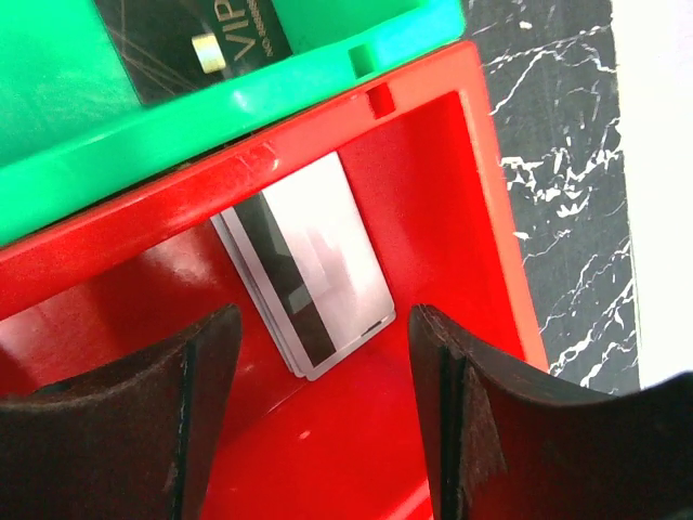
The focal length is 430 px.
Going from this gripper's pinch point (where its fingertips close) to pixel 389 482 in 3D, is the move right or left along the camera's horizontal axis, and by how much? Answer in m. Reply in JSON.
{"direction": "right", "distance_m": 0.022}

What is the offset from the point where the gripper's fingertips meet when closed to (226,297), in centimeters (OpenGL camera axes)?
(-3.9, 0.4, -1.6)

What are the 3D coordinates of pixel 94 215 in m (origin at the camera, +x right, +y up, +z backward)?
(-0.045, 0.009, -0.074)

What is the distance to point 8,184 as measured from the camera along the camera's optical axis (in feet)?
0.223

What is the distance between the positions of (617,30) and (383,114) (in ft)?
0.894

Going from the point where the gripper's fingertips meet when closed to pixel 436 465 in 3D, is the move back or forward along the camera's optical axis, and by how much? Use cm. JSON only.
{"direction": "back", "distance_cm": 3.7}

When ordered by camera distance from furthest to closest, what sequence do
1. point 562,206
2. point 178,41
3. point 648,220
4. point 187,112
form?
point 648,220, point 562,206, point 178,41, point 187,112

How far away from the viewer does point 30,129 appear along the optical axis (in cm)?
12.6

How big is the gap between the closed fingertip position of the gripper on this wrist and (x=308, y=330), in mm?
39

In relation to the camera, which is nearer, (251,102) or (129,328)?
(251,102)

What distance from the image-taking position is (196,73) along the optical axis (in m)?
0.145

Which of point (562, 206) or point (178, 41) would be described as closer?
point (178, 41)

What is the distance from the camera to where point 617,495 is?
48mm

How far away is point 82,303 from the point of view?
0.140 meters

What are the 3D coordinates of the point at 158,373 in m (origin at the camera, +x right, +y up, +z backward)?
(-0.037, -0.021, -0.083)

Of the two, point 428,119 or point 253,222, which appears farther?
point 253,222

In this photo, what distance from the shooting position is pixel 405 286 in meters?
0.190

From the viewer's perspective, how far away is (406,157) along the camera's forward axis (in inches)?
5.57

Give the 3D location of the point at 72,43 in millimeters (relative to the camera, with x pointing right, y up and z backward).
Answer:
(-84, 67, -128)

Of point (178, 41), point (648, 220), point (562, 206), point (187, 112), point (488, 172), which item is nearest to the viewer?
point (187, 112)

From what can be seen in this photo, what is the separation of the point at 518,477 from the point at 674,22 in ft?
1.119

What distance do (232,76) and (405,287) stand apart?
11.0 cm

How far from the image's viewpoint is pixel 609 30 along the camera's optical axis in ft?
0.894

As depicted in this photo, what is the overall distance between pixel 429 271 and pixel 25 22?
15.1cm

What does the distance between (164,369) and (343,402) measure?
0.107m

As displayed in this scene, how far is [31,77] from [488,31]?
0.203m

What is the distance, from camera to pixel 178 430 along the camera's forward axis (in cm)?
8.9
